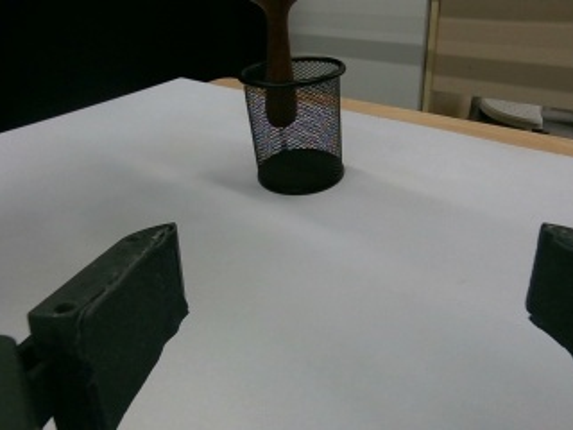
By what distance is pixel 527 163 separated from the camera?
351mm

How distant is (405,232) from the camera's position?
0.288 meters

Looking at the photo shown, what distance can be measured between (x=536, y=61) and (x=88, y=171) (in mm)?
1334

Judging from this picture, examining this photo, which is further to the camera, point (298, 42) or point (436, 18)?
point (298, 42)

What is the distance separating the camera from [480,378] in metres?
0.185

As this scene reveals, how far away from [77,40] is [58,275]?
87.5 centimetres

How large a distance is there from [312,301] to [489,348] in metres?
0.102

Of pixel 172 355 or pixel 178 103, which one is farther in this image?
pixel 178 103

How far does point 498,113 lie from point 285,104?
177.7 centimetres

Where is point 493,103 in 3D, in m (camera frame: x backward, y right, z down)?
(-1.797, 1.002, -0.543)

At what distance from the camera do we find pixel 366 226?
29.8 centimetres

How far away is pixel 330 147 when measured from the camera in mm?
335

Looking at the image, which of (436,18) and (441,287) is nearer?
(441,287)

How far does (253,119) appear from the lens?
328 mm

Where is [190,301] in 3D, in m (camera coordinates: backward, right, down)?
(-0.252, -0.060, 0.055)

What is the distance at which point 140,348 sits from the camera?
0.076m

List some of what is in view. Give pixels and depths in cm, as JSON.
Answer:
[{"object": "brush handle", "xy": [278, 61], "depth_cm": 31.5}, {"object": "cup", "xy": [294, 126], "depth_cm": 31.4}]

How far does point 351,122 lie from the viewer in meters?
0.474
